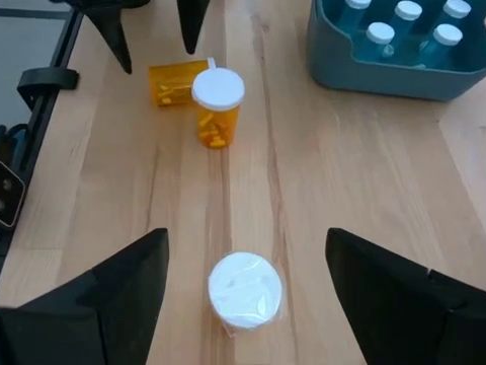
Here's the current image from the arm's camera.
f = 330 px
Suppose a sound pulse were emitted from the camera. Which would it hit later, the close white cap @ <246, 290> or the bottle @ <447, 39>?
The bottle.
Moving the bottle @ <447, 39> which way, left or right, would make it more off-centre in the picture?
Right.
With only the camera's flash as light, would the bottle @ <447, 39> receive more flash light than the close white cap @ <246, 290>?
No.
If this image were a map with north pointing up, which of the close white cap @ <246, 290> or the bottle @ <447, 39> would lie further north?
The bottle.
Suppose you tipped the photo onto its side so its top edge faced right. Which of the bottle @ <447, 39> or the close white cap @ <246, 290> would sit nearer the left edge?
The close white cap.
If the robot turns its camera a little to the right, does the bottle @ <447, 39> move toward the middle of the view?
Yes.
